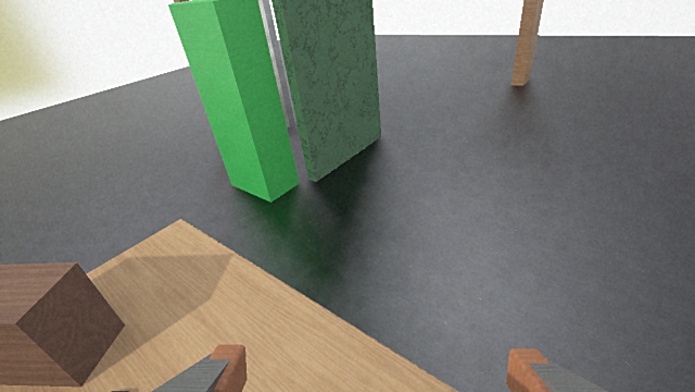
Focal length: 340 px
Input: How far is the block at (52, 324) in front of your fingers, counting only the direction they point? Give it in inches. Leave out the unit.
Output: 3.9
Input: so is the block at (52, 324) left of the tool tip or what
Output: Yes.
